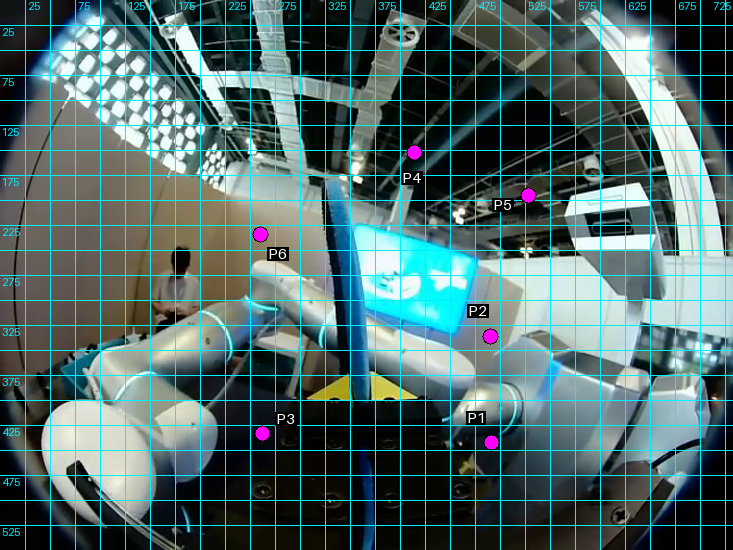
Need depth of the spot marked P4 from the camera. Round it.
About 554 centimeters
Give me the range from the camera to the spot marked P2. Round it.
About 245 centimeters
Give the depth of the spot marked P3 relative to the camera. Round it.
About 68 centimeters
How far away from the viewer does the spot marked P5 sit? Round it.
About 475 centimeters
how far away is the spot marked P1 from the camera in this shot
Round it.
About 42 centimeters
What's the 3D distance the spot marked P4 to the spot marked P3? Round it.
About 640 centimeters
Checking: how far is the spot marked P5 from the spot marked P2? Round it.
About 445 centimeters
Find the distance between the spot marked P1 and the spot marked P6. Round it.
About 248 centimeters
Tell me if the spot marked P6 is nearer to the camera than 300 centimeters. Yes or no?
Yes
